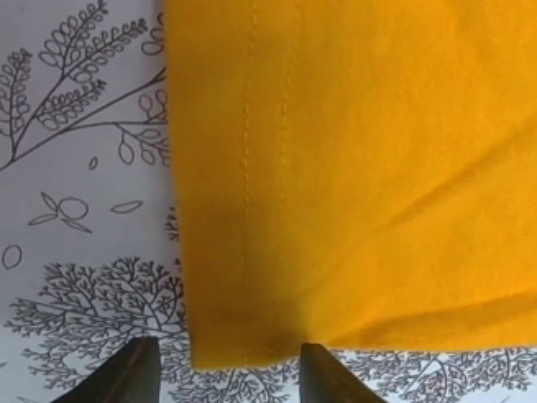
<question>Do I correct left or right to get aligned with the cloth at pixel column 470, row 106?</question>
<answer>Right</answer>
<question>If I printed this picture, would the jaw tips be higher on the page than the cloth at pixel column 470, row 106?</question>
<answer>No</answer>
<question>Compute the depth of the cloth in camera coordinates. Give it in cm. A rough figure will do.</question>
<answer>About 11 cm</answer>
